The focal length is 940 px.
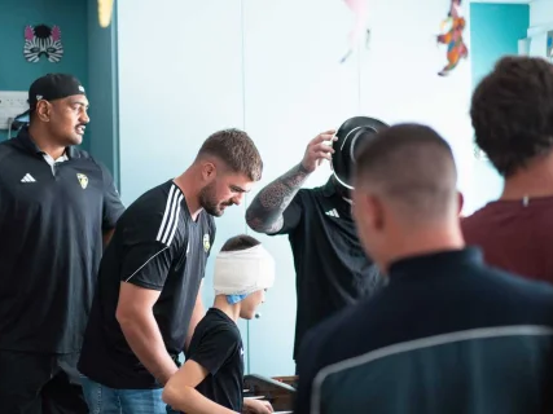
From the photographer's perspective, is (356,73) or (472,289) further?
(356,73)

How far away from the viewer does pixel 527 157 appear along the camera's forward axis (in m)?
1.44

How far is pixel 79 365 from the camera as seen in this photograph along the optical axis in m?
2.64

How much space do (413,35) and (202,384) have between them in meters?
2.29

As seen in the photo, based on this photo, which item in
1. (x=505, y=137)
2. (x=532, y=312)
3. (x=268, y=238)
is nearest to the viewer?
(x=532, y=312)

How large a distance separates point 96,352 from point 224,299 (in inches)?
18.4

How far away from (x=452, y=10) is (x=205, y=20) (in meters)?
1.10

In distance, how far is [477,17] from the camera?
546 cm

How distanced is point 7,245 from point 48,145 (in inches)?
14.5

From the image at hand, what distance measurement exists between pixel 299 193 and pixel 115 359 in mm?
841

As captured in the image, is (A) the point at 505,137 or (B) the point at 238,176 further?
(B) the point at 238,176

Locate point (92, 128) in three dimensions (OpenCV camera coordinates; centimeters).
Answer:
(-84, -36, 428)

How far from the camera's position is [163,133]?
3709mm

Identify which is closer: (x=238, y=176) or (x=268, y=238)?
(x=238, y=176)

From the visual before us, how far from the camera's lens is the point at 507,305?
1.04 m

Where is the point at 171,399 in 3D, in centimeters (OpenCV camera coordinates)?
(-24, 44, 216)

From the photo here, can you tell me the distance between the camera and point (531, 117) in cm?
146

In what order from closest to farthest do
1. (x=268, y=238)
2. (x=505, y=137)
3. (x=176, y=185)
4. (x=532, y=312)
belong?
(x=532, y=312) < (x=505, y=137) < (x=176, y=185) < (x=268, y=238)

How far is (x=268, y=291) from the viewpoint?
3.79 metres

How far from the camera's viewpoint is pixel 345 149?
296cm

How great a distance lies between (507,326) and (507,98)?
0.54 meters

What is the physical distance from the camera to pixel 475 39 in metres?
5.48

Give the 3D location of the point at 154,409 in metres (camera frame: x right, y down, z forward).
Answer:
(-0.33, 0.55, 2.54)
